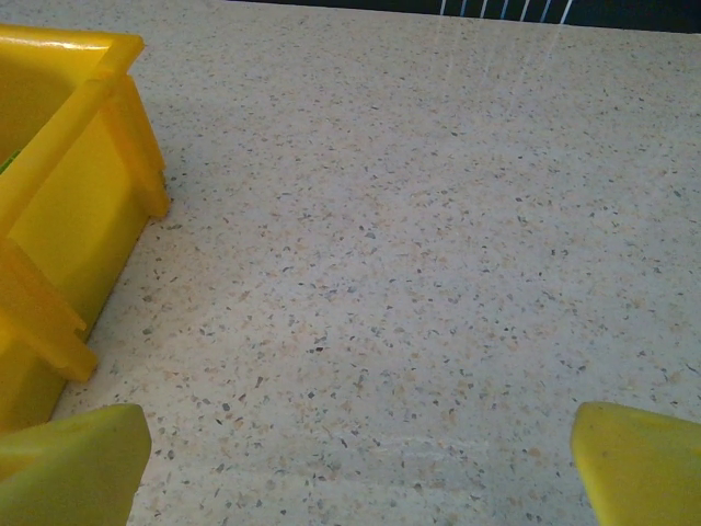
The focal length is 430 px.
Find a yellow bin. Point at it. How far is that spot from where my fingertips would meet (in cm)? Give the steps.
Where the fingertips would meet: at (358, 426), depth: about 9.3 cm
Yellow bin: at (81, 161), depth: about 15.7 cm
Forward = object depth - fingertip depth = 15.7 - 9.3 = 6.4 cm
Right of the fingertips: about -10.1 cm
Down from the fingertips: about -7.4 cm
Total distance = sqrt(forward^2 + right^2 + down^2) = sqrt(6.4^2 + (-10.1)^2 + (-7.4)^2) = 14.1 cm
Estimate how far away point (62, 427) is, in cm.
7.9
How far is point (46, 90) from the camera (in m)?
0.20
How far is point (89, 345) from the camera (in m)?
0.18
